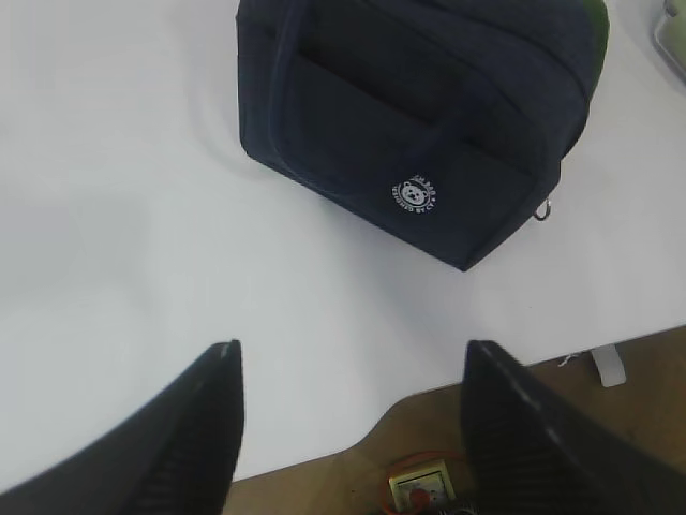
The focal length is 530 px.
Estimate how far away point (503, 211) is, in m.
0.36
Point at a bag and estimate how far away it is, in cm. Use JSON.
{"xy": [417, 119], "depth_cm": 34.0}
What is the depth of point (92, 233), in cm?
42.8
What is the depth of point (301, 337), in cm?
40.5
